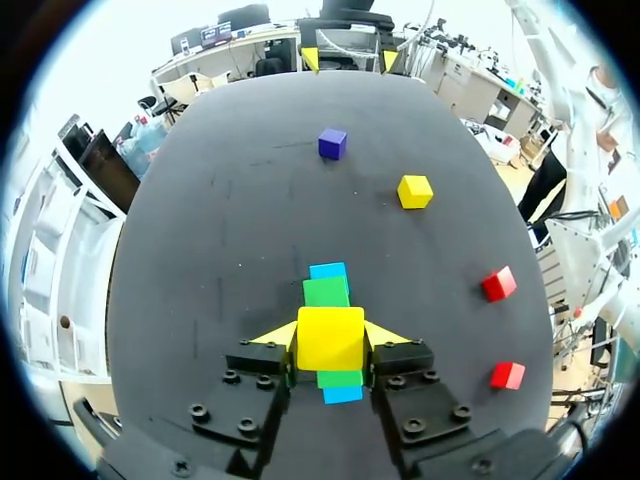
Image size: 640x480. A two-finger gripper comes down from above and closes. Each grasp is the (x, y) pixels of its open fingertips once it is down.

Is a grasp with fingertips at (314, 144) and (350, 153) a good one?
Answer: Yes

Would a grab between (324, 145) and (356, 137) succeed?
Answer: No

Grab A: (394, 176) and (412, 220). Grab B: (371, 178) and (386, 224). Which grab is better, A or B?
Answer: A

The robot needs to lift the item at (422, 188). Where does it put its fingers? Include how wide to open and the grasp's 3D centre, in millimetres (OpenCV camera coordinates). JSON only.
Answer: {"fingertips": [[389, 181], [435, 210]], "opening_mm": 69, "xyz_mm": [104, -62, 247]}

